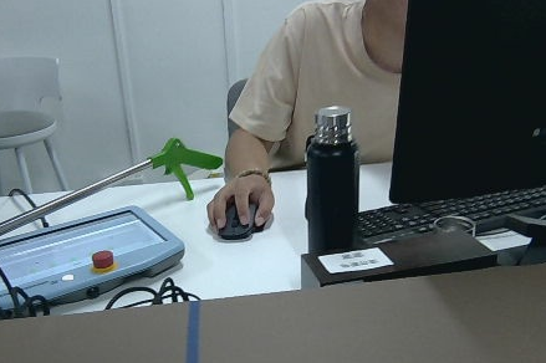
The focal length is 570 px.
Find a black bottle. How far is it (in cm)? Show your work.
Location: (331, 151)
Edges: (307, 179), (357, 179)
Size in the image = 357 − 307 = 50 px
Actual size ≈ 6.4 cm
Distance = focal length × actual size ÷ size in the image = 570 × 6.4 ÷ 50 = 73.0 cm
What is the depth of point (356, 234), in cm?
76.5
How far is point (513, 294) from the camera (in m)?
0.545
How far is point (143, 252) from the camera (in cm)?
83.5
